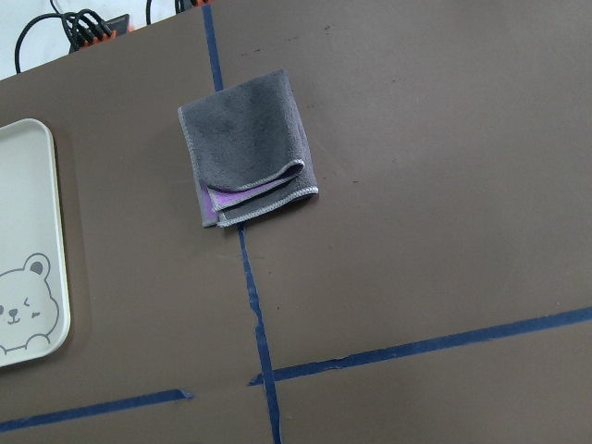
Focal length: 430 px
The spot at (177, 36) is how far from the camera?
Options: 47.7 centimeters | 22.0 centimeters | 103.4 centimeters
47.7 centimeters
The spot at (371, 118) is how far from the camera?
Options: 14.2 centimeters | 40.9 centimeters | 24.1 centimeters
40.9 centimeters
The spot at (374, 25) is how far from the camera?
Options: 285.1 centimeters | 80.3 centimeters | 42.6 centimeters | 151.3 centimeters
42.6 centimeters
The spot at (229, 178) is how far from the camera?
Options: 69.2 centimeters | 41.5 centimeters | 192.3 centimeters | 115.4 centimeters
41.5 centimeters
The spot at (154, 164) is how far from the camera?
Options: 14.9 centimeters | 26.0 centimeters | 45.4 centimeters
45.4 centimeters
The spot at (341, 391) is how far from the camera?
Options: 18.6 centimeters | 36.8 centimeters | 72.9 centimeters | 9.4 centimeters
36.8 centimeters
